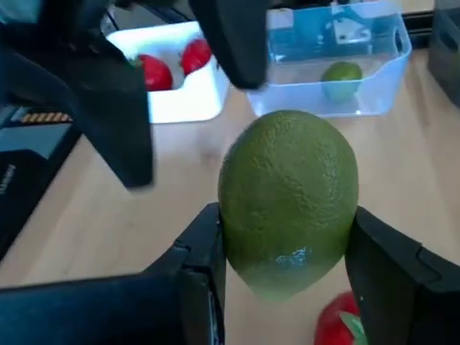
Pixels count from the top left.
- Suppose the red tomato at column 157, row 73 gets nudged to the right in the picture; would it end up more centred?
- yes
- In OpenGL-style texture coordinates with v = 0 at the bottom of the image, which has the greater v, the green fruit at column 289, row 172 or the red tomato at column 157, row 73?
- the red tomato
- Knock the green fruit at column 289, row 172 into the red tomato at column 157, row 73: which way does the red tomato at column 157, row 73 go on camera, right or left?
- left
